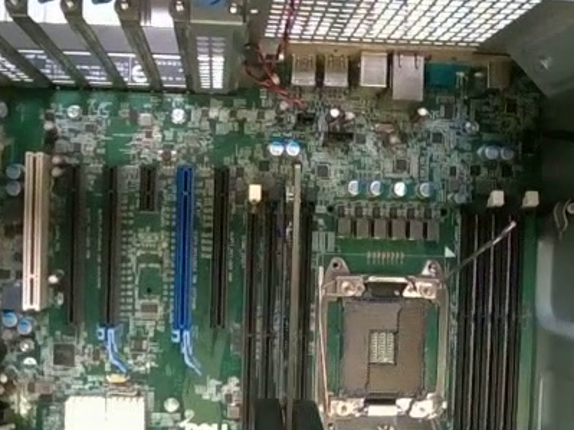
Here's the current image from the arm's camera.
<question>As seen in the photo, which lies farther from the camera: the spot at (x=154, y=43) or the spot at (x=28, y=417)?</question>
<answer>The spot at (x=28, y=417).</answer>
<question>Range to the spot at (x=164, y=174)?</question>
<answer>Around 0.320 m.</answer>
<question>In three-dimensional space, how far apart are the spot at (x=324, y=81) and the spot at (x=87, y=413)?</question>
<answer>Around 0.228 m.</answer>
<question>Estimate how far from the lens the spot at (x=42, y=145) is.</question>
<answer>Around 0.312 m.</answer>
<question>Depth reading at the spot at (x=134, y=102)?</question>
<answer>Around 0.320 m.</answer>
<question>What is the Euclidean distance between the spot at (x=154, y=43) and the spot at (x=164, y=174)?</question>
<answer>Around 0.094 m.</answer>
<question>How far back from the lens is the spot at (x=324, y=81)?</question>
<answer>Around 0.316 m.</answer>
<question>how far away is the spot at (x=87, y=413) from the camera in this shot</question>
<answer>Around 0.306 m.</answer>
